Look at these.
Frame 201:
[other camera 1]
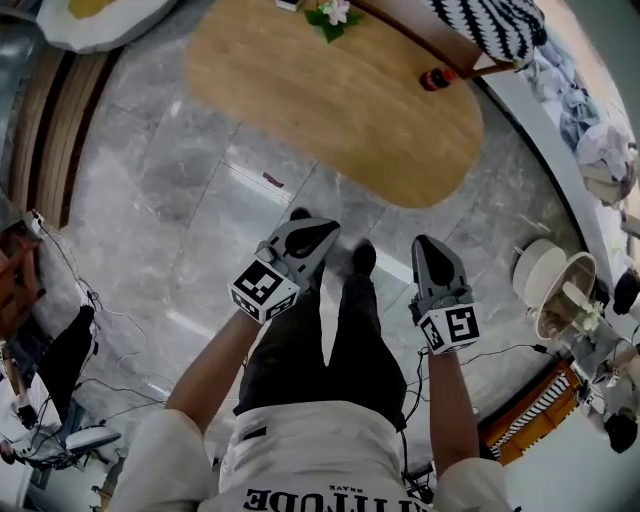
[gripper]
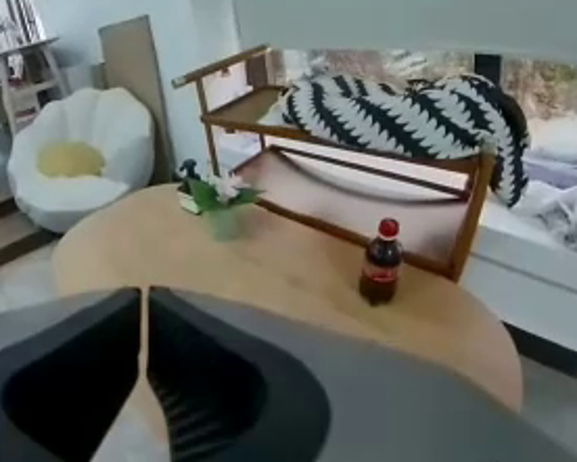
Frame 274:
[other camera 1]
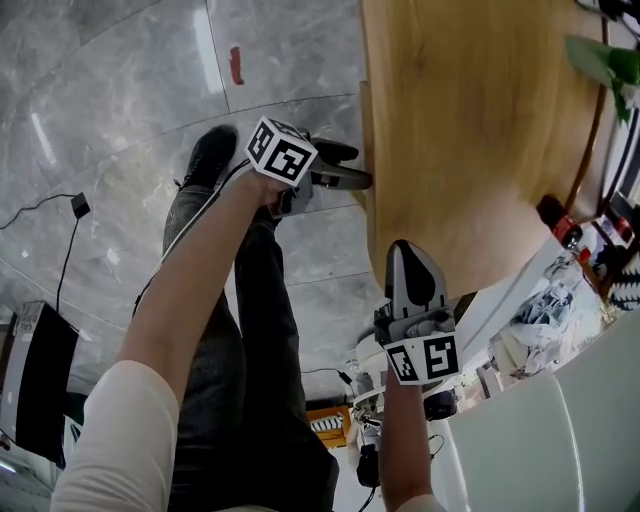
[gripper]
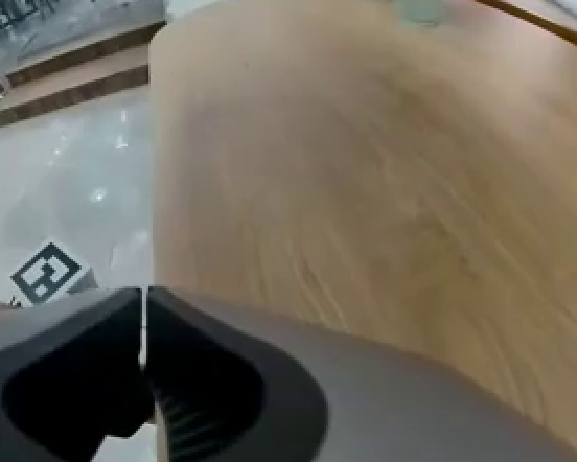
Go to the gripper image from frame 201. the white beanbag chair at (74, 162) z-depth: 136.7 centimetres
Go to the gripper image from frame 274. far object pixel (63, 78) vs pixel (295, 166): pixel (63, 78)
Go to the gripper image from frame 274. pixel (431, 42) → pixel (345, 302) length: 32.2 centimetres
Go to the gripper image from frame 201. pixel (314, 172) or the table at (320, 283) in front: the table at (320, 283)
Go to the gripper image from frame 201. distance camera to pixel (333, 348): 8.5 centimetres
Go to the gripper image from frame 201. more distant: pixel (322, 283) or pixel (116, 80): pixel (116, 80)
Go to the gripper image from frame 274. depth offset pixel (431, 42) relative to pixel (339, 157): 10.2 centimetres
